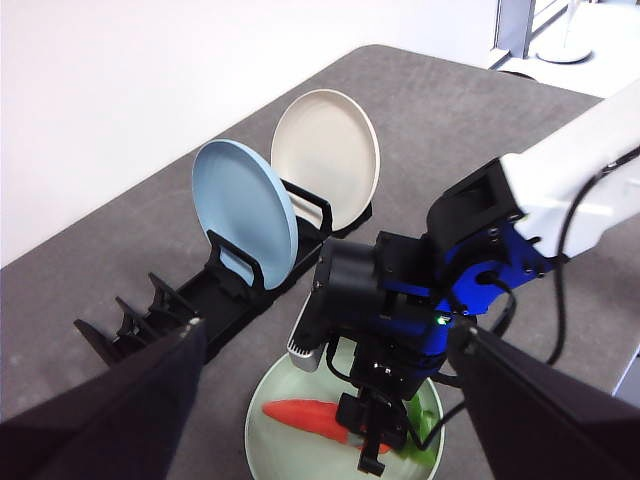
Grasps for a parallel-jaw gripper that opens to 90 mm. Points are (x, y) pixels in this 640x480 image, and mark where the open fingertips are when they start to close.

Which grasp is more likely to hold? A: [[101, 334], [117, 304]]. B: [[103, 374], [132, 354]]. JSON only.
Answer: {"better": "B", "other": "finger_hits_object"}

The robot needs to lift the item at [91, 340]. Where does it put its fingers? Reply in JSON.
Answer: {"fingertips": [[91, 361], [121, 338]]}

